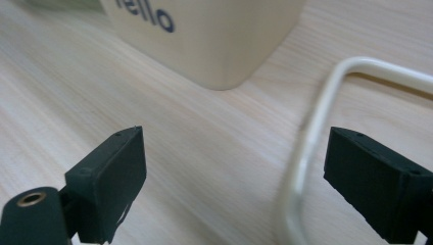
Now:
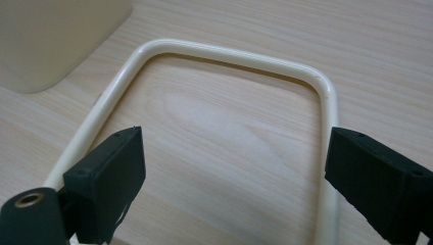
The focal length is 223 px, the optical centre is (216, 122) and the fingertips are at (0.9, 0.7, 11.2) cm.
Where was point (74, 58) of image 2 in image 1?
[259, 61]
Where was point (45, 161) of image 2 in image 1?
[250, 169]
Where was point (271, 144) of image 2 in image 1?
out of view
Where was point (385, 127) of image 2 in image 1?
out of view
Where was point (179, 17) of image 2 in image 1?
[353, 34]
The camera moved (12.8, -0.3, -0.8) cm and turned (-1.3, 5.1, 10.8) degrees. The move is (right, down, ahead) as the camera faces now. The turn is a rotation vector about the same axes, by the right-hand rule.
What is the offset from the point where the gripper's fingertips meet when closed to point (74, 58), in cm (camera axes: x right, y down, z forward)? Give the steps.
In image 1: (259, 61)
Lens distortion: small
Without the rotation = (259, 61) rotated by (1.3, -5.1, -10.8) degrees = (226, 51)
Disparity in x = 226 - 74 = 152 px
Pixels from centre = 226 - 216 = 10 px
Depth = (focal length * move right - pixels from centre * move ahead) / disparity = (223 * 12.8 - 10 * (-0.8)) / 152 = (2854.4 - (-8)) / 152 = 2862.4 / 152 = 18.8 cm
Right of the camera = (x - centre x) * depth / focal length = (74 - 216) * 18.8 / 223 = -12.0 cm
Down from the camera = (y - centre y) * depth / focal length = (58 - 122) * 18.8 / 223 = -5.4 cm
From the fingertips = (right, down, depth) - fingertips = (-12.0, -5.4, 18.8) - (0.9, 0.7, 11.2) = (-12.9, -6.1, 7.6) cm
Would closing now pinch that exact spot? no
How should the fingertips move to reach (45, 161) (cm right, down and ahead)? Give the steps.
In image 1: (250, 169)
Lens distortion: small
Without the rotation = (250, 169) rotated by (1.3, -5.1, -10.8) degrees = (237, 158)
Disparity in x = 237 - 45 = 192 px
Pixels from centre = 237 - 216 = 21 px
Depth = (focal length * move right - pixels from centre * move ahead) / disparity = (223 * 12.8 - 21 * (-0.8)) / 192 = (2854.4 - (-16.8)) / 192 = 2871.2 / 192 = 15.0 cm
Right of the camera: about -11.7 cm
Down from the camera: about 2.7 cm
From the fingertips = (right, down, depth) - fingertips = (-11.7, 2.7, 15.0) - (0.9, 0.7, 11.2) = (-12.6, 2.0, 3.8) cm
Would closing now pinch that exact spot? no
